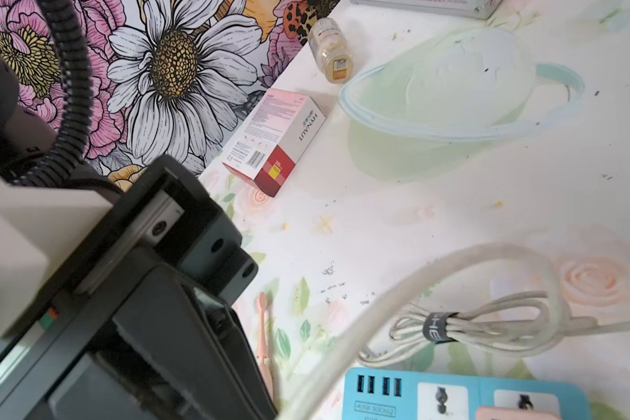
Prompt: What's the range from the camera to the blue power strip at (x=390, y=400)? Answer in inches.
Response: 11in

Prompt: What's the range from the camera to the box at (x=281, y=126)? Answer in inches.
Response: 19in

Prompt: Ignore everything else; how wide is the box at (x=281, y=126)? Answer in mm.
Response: 135mm

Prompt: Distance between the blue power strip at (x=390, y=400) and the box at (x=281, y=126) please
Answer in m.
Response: 0.35m

